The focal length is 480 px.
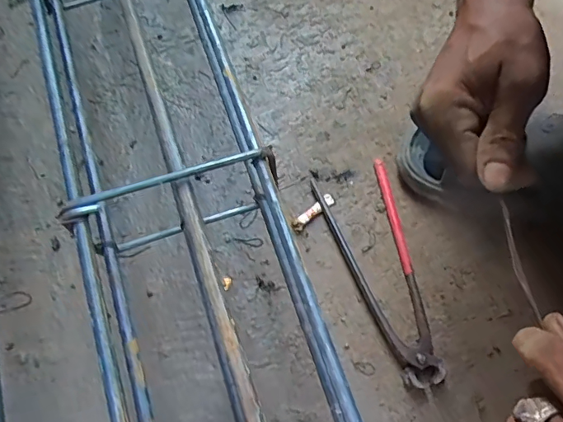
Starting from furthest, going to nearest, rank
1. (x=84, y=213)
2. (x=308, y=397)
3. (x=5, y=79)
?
(x=5, y=79) > (x=308, y=397) > (x=84, y=213)

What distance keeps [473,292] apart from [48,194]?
1.382ft

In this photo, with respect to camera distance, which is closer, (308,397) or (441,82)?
(441,82)

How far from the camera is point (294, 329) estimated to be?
0.420 metres

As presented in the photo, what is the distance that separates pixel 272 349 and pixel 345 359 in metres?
0.064

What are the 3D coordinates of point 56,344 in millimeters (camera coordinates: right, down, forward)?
(-195, 116, 428)

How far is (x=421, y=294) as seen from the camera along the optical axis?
425 mm

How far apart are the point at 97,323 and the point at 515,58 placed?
276 millimetres

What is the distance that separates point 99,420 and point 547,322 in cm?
35.5

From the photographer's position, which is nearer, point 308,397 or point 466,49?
point 466,49

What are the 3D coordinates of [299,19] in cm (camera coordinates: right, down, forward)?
(2.1, -22.0, 54.6)

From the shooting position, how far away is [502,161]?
0.241m

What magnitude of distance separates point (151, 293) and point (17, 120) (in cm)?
25.6

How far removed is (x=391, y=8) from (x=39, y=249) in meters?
0.456

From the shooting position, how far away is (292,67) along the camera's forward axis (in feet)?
1.729

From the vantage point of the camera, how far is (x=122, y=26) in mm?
569

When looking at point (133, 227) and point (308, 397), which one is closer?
point (308, 397)

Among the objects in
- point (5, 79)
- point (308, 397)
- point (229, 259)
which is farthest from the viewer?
point (5, 79)

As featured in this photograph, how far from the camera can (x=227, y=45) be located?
0.542 m

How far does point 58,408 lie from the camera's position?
0.410 meters

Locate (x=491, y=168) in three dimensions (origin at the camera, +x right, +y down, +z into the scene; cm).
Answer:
(11.1, -2.2, 24.4)

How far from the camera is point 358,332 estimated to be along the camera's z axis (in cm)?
41.8

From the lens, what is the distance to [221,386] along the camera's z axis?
16.09 inches
